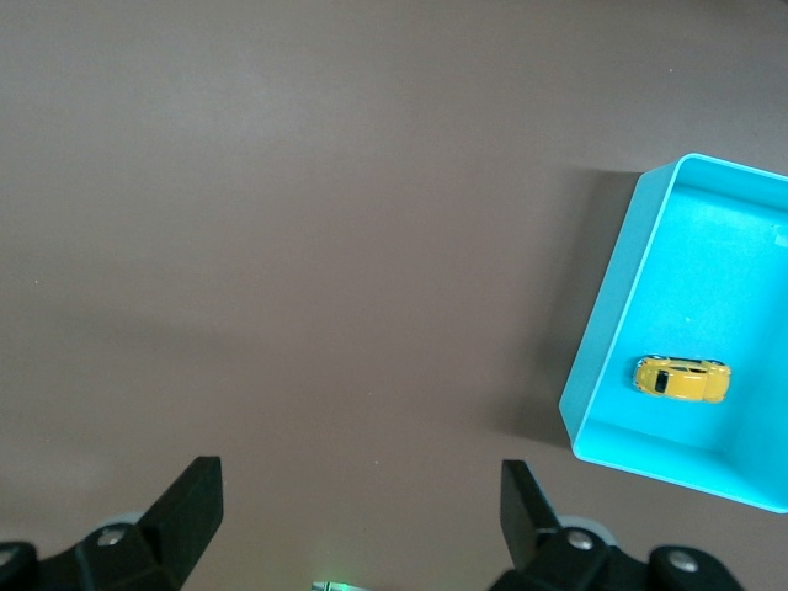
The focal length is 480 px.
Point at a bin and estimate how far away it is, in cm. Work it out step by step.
Position in the image: (615, 331)
Endpoints: (666, 482), (751, 168)
Apparent span = sqrt((751 - 666)^2 + (482 - 168)^2) = 325 px
True span: about 31.8 cm
Depth = focal length * true span / apparent span = 480 * 31.8 / 325 = 47.0 cm
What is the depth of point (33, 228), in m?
0.599
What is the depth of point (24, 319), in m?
0.623
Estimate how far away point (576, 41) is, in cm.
51.6
